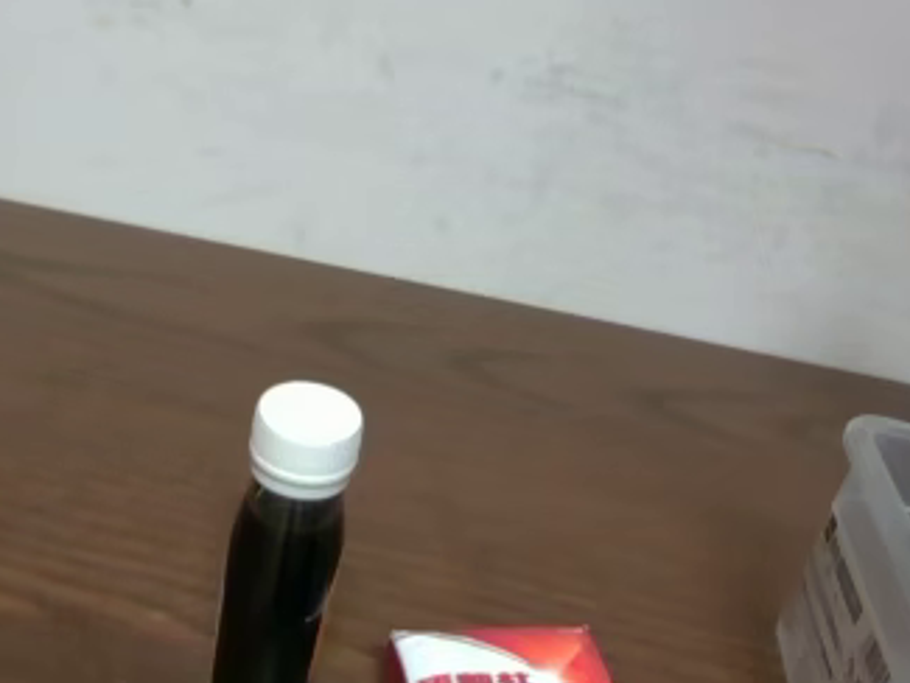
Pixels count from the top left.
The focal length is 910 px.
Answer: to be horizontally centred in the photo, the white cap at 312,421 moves right.
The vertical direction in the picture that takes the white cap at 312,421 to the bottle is down.
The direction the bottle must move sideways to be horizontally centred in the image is right.
